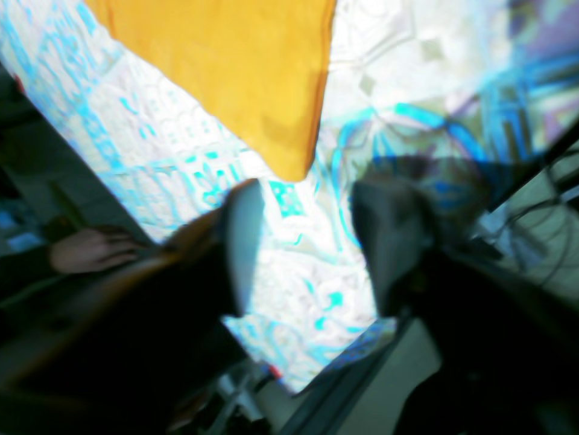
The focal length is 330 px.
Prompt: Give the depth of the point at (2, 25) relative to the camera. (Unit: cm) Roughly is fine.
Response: 60 cm.

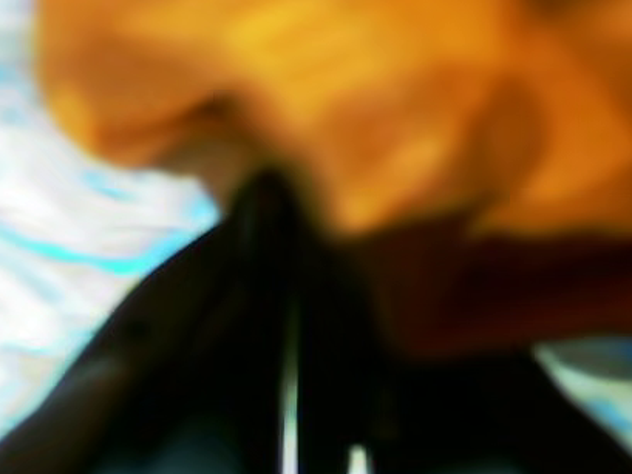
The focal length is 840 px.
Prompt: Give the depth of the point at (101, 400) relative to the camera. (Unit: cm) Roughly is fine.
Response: 8 cm.

